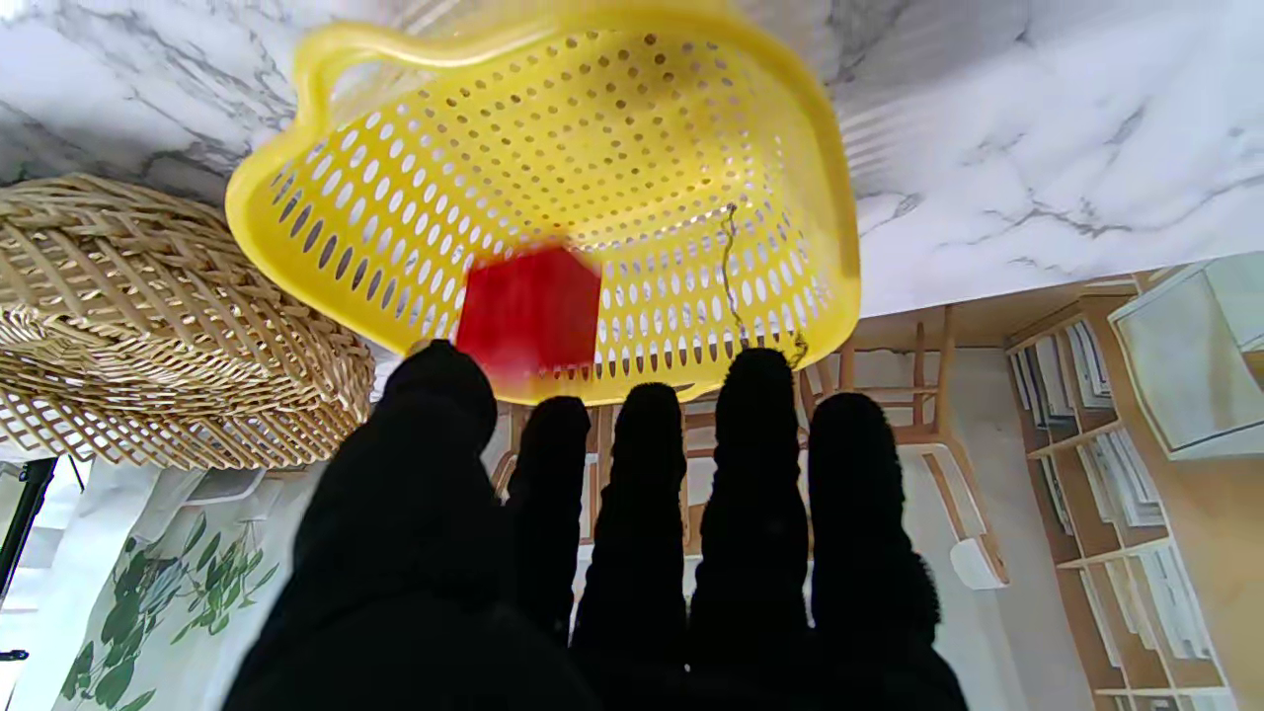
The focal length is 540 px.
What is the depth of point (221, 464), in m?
0.403
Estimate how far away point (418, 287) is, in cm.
20.9
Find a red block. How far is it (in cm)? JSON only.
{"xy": [530, 310], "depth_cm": 20.9}
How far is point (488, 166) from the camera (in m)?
0.205
